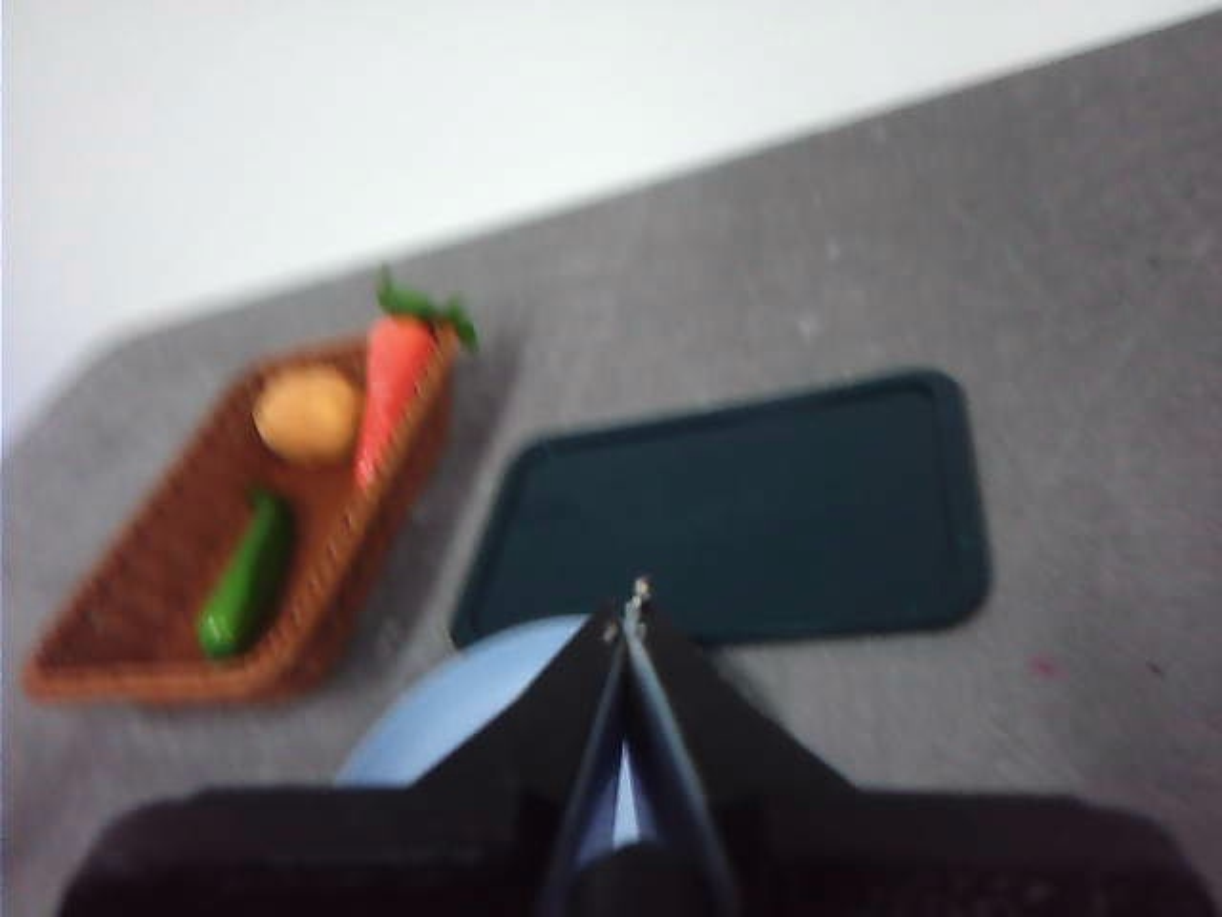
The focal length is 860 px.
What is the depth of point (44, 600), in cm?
64.0
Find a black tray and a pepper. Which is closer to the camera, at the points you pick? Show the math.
Black tray: at (812, 514), depth ≈ 42.7 cm
Pepper: at (239, 602), depth ≈ 49.1 cm
Depths: 42.7 < 49.1
Answer: black tray
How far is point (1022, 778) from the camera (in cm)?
31.2
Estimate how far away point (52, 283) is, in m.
0.915
